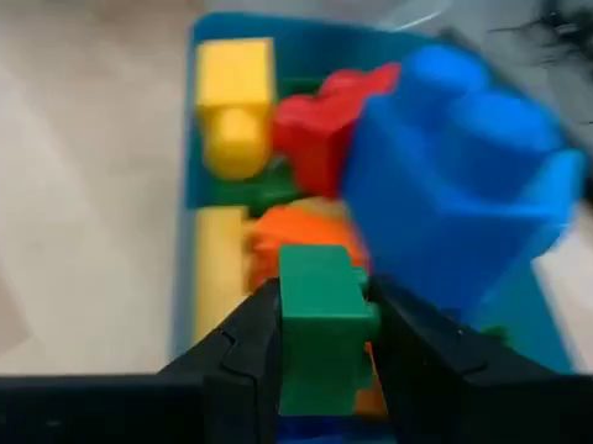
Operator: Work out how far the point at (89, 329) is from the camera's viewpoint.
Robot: 16.6 cm
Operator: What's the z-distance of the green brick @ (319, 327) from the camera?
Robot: 8.5 cm
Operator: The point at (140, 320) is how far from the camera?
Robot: 17.2 cm
